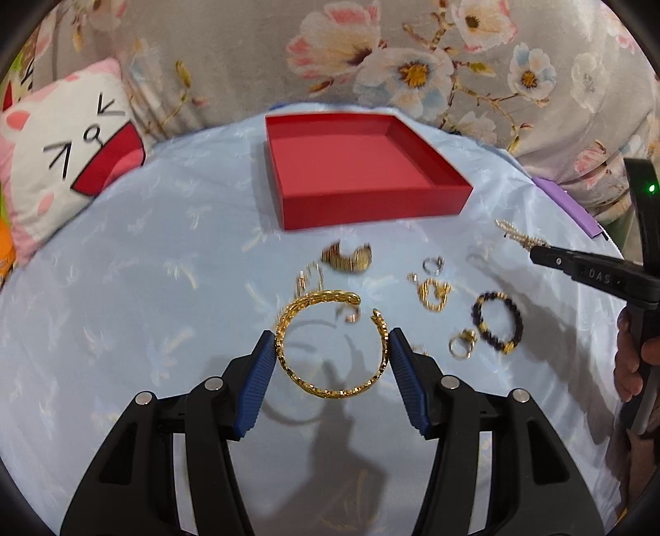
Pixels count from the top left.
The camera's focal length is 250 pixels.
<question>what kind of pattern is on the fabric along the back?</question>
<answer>large flowers with branches</answer>
<question>What is the depth value of the spot at pixel (486, 308)?</question>
<answer>Around 20.5 centimeters.</answer>
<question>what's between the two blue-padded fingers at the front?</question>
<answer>a gold open bangle is between the blue-padded fingers.</answer>
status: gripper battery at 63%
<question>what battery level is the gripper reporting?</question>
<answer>63%</answer>
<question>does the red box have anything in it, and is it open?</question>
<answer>the red box is open and looks empty.</answer>
<question>In three-dimensional space, how far apart are the wide gold cuff located at (345, 261) and the empty red box located at (354, 173)?</question>
<answer>Around 18.0 centimeters.</answer>
